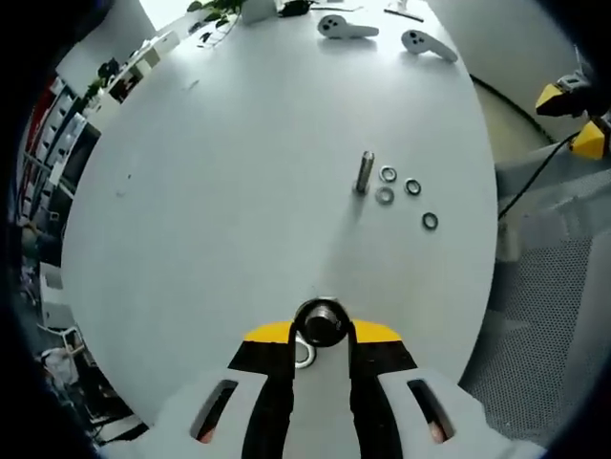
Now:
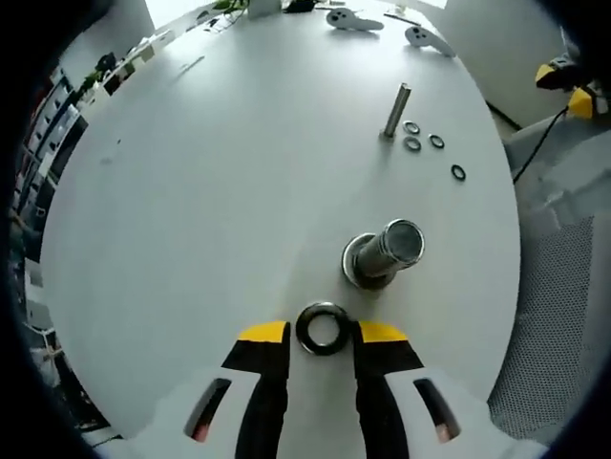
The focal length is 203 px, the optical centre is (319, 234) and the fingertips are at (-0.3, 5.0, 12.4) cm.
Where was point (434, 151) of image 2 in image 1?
[408, 199]
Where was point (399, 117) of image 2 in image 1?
[368, 176]
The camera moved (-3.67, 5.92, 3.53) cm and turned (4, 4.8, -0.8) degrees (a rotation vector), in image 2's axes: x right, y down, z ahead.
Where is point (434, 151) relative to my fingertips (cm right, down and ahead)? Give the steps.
Match in image 1: (408, 199)
Lens distortion: too large to triangulate
Estimated depth ≈ 16.2 cm
Right of the camera ≈ 11.2 cm
Down from the camera ≈ -8.0 cm
Offset = (right, down, depth) − fingertips = (11.2, -8.0, 16.2) − (-0.3, 5.0, 12.4) = (11.5, -13.0, 3.8) cm
Would the fingertips close on that exact spot? no
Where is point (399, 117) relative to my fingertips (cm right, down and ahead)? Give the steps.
Match in image 1: (368, 176)
Lens distortion: too large to triangulate
Estimated depth ≈ 13.5 cm
Right of the camera ≈ 6.5 cm
Down from the camera ≈ -9.4 cm
Offset = (right, down, depth) − fingertips = (6.5, -9.4, 13.5) − (-0.3, 5.0, 12.4) = (6.8, -14.4, 1.1) cm
Would the fingertips close on that exact spot? no
